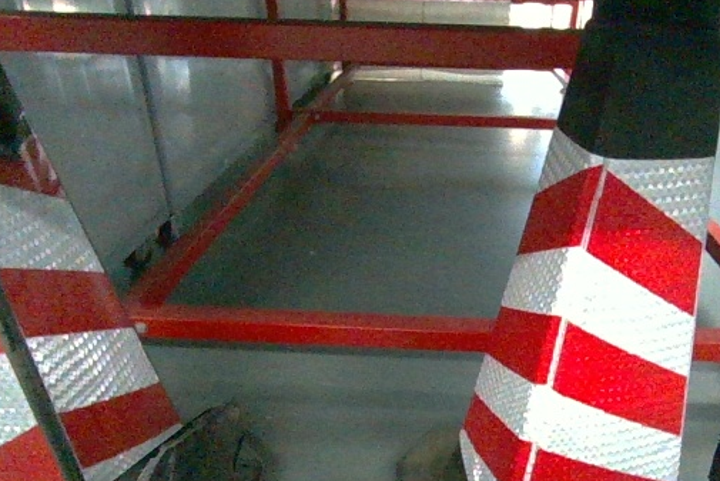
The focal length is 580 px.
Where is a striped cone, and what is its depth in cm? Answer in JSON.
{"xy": [573, 424], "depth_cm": 52.9}
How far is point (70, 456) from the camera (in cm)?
44.0
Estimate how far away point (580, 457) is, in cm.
54.8
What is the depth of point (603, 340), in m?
0.495
